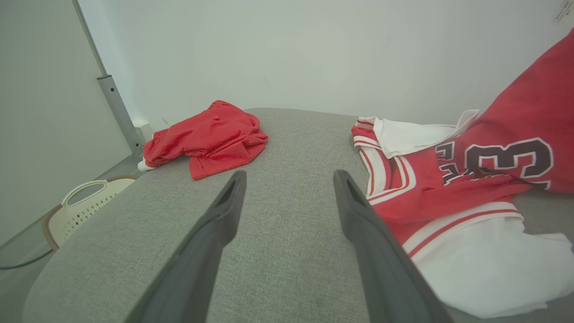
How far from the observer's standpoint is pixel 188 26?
0.65 meters

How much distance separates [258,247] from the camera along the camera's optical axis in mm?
216

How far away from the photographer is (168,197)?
28.4 centimetres

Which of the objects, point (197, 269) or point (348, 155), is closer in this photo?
point (197, 269)

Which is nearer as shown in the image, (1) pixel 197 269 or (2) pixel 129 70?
(1) pixel 197 269

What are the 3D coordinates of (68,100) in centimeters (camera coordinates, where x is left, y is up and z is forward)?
(68.9, 22.3, 64.8)

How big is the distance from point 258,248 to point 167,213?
0.418 ft

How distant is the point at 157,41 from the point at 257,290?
2.788 feet

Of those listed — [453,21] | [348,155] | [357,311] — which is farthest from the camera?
[453,21]

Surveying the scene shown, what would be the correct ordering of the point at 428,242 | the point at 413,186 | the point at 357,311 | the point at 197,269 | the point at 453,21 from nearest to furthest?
1. the point at 197,269
2. the point at 357,311
3. the point at 428,242
4. the point at 413,186
5. the point at 453,21

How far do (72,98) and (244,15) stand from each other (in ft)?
1.99

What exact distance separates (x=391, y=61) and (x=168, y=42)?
687mm

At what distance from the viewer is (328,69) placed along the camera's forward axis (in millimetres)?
597

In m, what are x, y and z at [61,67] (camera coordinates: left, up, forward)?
(0.683, 0.316, 0.612)

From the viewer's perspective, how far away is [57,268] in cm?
21.9

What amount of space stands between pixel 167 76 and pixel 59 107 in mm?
335

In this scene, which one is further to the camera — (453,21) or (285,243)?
(453,21)

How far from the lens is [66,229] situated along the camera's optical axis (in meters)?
0.54

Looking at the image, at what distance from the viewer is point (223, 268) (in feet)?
0.67

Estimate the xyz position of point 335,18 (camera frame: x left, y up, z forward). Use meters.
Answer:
(-0.121, 0.381, 0.528)

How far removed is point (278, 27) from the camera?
0.58 meters

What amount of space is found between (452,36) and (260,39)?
47.8 centimetres

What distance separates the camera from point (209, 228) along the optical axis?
0.07 metres
